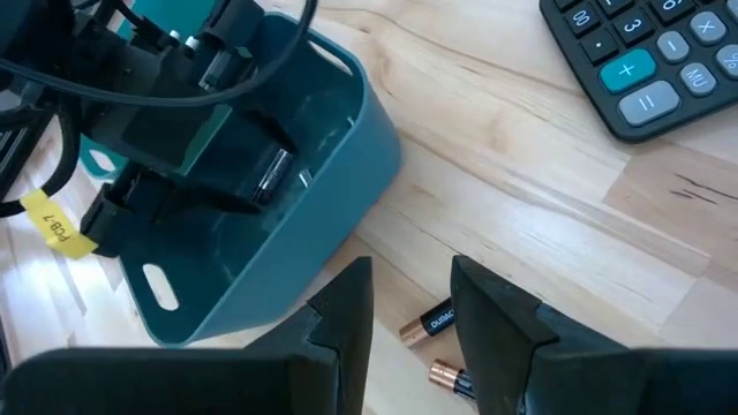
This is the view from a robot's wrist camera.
(1) Tell me the distance from the camera to pixel (30,43). (Unit: centimetres) Leave out the unit.
Solution: 17.2
(2) Pixel (260,131) — depth? (Unit: centimetres) Leave out the unit.
Solution: 31.1
(3) Under 35 cm from the camera, pixel (683,43)? True or false?
Solution: true
(4) I want to know how far pixel (526,160) is from pixel (195,197). (Unit: centimetres) Leave out the unit.
Solution: 21.3
(5) Which has the lower depth value, pixel (369,50) or pixel (486,42)?
Solution: pixel (486,42)
